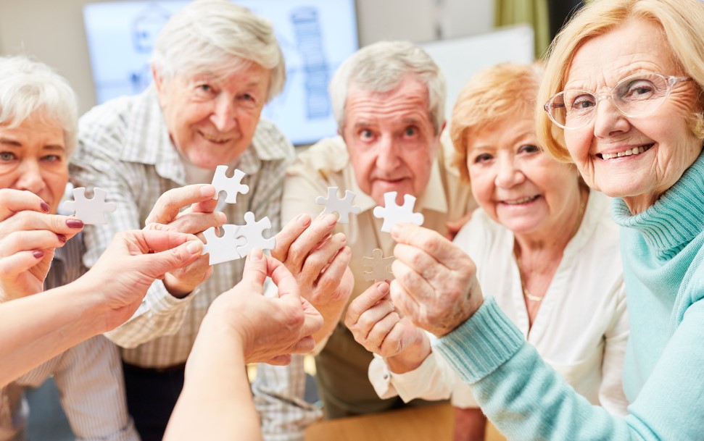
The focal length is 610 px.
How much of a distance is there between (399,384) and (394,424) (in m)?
0.35

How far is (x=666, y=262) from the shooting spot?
1352mm

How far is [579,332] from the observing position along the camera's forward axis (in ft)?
6.00

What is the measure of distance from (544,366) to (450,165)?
1.15m

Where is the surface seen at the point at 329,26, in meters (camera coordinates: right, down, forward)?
(-0.18, -1.57, 4.93)

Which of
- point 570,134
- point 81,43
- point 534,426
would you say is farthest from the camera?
point 81,43

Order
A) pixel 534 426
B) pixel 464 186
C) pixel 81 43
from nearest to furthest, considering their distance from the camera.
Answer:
pixel 534 426
pixel 464 186
pixel 81 43

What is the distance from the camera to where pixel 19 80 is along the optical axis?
171 centimetres

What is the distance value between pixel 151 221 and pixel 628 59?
3.83ft

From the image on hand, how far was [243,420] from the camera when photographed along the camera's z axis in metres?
0.95

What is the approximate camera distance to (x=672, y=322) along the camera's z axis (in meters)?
1.31

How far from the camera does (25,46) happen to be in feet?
14.8

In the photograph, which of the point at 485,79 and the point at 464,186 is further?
the point at 464,186

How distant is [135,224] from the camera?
1953 mm

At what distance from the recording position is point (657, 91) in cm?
127

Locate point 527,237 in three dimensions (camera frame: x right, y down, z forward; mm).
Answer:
(578, 55, 2004)

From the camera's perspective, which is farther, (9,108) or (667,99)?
(9,108)

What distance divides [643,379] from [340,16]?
13.3 feet

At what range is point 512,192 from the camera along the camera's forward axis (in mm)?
1874

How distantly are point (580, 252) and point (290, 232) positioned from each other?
3.16 ft

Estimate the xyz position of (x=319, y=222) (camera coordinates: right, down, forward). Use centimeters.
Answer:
(-8, 1, 150)

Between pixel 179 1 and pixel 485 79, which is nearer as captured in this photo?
pixel 485 79

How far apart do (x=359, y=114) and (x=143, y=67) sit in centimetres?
316
